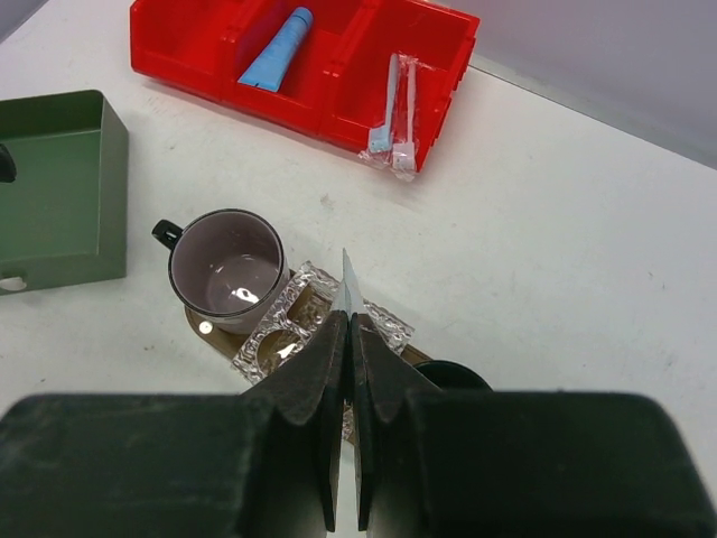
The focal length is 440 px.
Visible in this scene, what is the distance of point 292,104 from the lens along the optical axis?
477mm

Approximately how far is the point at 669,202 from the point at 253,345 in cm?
48.0

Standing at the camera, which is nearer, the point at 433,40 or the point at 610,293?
the point at 610,293

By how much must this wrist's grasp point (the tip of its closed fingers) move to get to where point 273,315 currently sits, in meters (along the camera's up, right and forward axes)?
(-0.017, -0.058, 0.180)

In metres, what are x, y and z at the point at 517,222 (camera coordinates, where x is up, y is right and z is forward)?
(0.049, 0.176, 0.481)

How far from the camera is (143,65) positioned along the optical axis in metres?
0.509

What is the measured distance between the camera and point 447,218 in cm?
48.2

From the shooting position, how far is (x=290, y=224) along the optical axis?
1.564 feet

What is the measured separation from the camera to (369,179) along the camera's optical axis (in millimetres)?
498

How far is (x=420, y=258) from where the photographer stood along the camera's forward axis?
18.29 inches

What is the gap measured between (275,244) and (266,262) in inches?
2.54

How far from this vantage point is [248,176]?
19.59 inches

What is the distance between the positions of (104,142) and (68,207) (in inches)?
3.48

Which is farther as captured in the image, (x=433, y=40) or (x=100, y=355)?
(x=433, y=40)

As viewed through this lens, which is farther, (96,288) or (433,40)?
(433,40)

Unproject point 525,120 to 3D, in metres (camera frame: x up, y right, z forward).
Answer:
(0.178, 0.206, 0.531)

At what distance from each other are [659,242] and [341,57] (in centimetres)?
39.6

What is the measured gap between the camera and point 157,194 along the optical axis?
488 mm

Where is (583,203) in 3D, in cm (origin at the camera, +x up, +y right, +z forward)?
(7.2, 25.4, 49.1)

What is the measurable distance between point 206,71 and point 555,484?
1.799ft

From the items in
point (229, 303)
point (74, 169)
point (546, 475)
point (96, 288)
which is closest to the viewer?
point (546, 475)

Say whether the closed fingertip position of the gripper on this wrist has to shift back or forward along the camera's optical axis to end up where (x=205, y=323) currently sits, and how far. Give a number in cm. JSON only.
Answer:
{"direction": "forward", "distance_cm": 25.8}

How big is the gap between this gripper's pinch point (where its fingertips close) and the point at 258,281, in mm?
285

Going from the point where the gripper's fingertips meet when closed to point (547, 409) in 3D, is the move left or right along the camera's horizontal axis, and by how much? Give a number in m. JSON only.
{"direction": "right", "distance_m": 0.017}

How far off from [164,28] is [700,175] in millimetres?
661

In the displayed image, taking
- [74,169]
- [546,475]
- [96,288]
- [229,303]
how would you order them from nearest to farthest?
[546,475] → [229,303] → [96,288] → [74,169]

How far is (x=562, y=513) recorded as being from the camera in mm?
28
